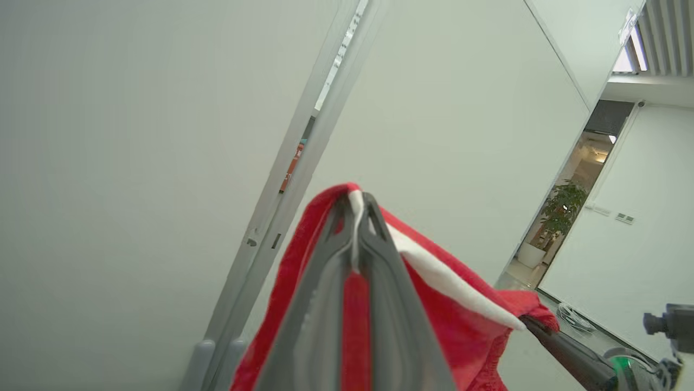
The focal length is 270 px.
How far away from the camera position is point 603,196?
123.42 inches

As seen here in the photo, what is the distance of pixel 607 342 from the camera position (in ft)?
8.05

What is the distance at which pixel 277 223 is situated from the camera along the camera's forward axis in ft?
1.74

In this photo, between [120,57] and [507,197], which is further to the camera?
[507,197]

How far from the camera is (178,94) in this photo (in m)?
0.38

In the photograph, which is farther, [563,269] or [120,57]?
[563,269]

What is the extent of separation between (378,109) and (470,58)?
268mm

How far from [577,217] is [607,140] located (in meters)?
1.19

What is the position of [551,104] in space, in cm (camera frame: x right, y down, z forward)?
(65.5, -26.1, 82.7)

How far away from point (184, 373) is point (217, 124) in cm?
52.6

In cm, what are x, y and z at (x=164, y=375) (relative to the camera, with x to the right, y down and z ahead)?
(-37.3, 38.8, 51.7)

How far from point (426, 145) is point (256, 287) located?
50.4 centimetres

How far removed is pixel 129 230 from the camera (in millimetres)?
408

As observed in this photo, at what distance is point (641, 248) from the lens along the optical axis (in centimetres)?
267.3

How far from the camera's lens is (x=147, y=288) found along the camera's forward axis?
0.45 metres

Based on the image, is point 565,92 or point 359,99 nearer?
point 359,99

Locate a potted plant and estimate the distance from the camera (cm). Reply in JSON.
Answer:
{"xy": [558, 212], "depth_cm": 369.9}

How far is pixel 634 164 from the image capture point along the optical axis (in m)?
2.97

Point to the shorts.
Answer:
[467, 326]
